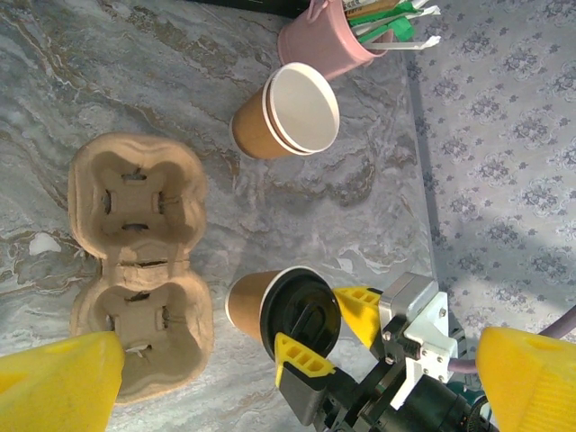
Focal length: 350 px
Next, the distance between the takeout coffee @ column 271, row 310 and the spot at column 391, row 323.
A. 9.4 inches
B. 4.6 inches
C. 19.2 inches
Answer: B. 4.6 inches
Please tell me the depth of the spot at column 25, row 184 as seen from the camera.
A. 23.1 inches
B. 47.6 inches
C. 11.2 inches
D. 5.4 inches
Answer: C. 11.2 inches
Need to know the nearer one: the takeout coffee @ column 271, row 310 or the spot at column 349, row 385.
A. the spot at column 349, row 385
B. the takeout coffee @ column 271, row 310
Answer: A. the spot at column 349, row 385
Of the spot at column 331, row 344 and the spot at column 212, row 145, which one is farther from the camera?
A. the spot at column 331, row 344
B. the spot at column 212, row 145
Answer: B. the spot at column 212, row 145
